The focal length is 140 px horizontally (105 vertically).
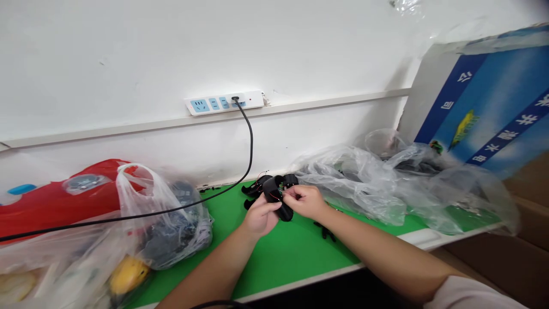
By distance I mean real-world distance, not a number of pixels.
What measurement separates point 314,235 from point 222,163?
39.6cm

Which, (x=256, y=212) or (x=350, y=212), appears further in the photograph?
(x=350, y=212)

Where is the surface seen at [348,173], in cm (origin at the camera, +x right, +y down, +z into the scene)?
(24.9, 8.8, 47.6)

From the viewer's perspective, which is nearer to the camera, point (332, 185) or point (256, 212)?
point (256, 212)

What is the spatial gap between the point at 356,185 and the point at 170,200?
0.412 m

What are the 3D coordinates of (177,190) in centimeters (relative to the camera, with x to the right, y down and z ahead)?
(-29.9, 14.2, 40.3)

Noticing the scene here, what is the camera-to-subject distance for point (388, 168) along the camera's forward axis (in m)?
0.364

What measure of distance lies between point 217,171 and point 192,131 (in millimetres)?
214

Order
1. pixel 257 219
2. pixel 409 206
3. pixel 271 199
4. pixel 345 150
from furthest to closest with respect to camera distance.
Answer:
pixel 345 150
pixel 409 206
pixel 271 199
pixel 257 219

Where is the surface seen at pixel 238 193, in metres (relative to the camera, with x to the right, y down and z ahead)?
(-0.143, 0.187, 0.492)

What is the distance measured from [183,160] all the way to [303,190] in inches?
16.12

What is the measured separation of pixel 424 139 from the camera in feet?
1.434

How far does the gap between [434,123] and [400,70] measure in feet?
0.743

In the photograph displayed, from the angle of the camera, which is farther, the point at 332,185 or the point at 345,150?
the point at 345,150

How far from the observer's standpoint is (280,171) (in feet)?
1.893

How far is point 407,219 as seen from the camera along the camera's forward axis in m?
0.341

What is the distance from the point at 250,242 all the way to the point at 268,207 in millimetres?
95

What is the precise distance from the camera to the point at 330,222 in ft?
0.878

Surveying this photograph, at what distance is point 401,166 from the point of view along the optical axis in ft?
1.432

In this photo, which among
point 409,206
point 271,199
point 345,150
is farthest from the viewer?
point 345,150

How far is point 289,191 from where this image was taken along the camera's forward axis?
317 millimetres

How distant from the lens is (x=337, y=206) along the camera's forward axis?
393 mm

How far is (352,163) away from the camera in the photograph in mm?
476
